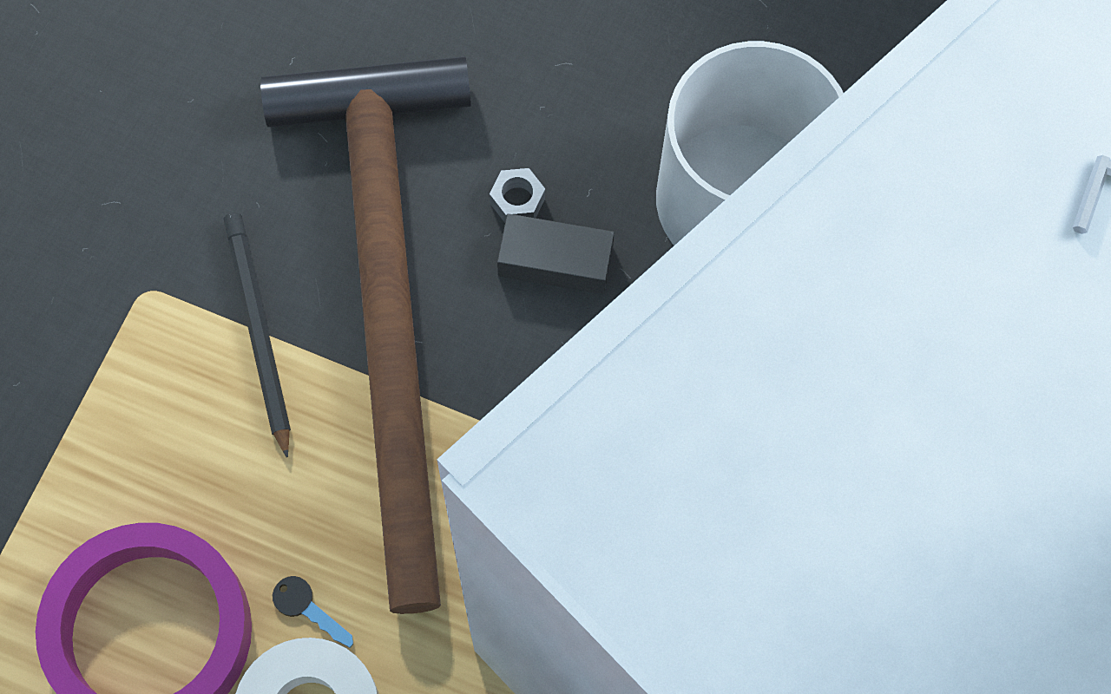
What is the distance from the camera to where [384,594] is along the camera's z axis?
35.01 inches

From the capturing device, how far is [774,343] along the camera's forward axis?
59.5 cm

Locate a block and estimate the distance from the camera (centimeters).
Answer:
(555,253), 93.1 centimeters

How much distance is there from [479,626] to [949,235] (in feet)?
0.965

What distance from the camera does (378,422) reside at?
89.7 centimetres

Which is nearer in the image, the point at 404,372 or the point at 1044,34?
the point at 1044,34

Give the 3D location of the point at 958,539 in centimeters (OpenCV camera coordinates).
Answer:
(12.9, 6.2, 57.4)

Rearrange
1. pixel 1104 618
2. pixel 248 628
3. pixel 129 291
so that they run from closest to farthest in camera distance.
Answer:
pixel 1104 618
pixel 248 628
pixel 129 291

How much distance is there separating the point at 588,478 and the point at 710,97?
40.2 cm

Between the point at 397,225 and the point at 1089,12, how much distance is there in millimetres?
405

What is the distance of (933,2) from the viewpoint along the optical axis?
100.6 centimetres

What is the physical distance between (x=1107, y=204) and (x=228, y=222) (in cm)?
49.0

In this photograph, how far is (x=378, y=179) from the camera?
0.936m

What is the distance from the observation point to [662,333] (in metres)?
0.596

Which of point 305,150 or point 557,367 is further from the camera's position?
point 305,150

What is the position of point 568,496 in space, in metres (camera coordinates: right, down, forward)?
(0.004, 0.048, 0.577)

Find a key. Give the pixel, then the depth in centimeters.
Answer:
(304, 605), 88.3 centimeters

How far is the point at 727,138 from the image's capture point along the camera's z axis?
3.191ft

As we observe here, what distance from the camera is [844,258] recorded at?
60.6 centimetres
